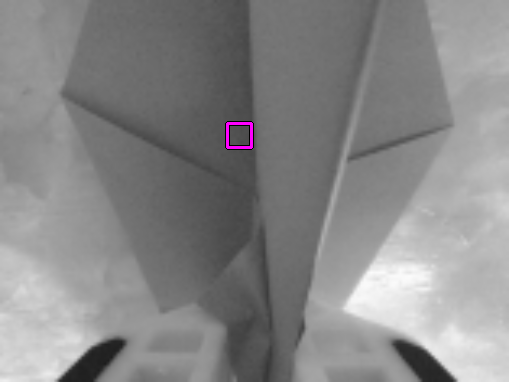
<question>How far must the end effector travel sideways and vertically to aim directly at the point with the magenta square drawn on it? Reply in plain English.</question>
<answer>You'd go 0 cm to the left and 5 cm up.</answer>
